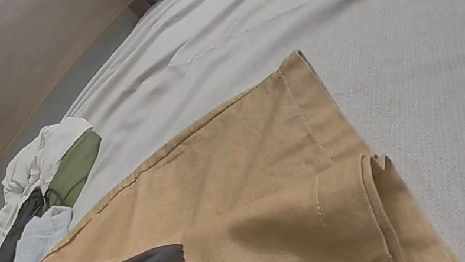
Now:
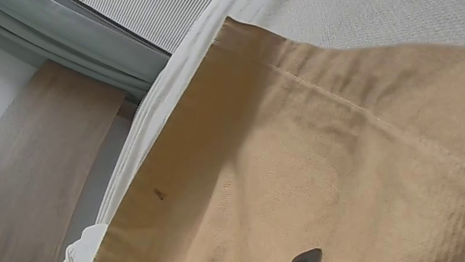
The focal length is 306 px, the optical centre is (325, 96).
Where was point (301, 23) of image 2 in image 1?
[331, 58]
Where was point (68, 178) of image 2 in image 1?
[61, 52]
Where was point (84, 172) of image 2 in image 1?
[78, 51]
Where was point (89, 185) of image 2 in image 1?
[78, 65]
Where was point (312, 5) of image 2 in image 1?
[349, 44]
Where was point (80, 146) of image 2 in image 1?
[82, 25]
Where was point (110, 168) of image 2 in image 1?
[103, 55]
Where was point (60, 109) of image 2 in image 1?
out of view
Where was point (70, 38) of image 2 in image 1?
out of view
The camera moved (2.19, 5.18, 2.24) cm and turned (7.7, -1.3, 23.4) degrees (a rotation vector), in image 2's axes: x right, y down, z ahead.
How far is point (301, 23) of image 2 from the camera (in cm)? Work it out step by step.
Match in image 1: (331, 58)
Lens distortion: small
Corrected for the turn = (331, 58) rotated by (-7.7, 1.3, -23.4) degrees = (330, 98)
Parallax in y = 98 - 23 = 75 px
Pixels from centre = 98 - 96 = 2 px
Depth = (focal length * move down - pixels from centre * move ahead) / parallax = (306 * 5.18 - 2 * 2.24) / 75 = (1585.08 - 4.48) / 75 = 1580.6 / 75 = 21.1 cm
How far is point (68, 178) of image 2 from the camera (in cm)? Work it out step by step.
Match in image 1: (61, 52)
Lens distortion: too large to triangulate
Depth by eye ≈ 82.7 cm
